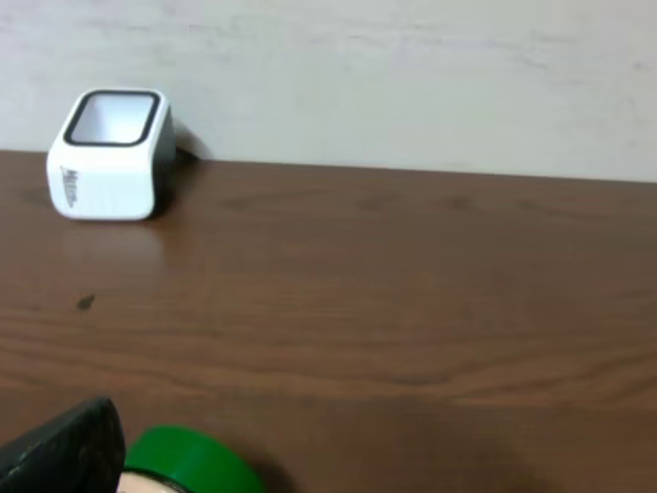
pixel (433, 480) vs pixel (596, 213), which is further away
pixel (596, 213)

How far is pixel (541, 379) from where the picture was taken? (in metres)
0.328m

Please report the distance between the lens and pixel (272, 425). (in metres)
0.304m

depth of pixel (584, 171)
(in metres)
0.579m

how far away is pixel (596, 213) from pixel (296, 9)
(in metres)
0.358m

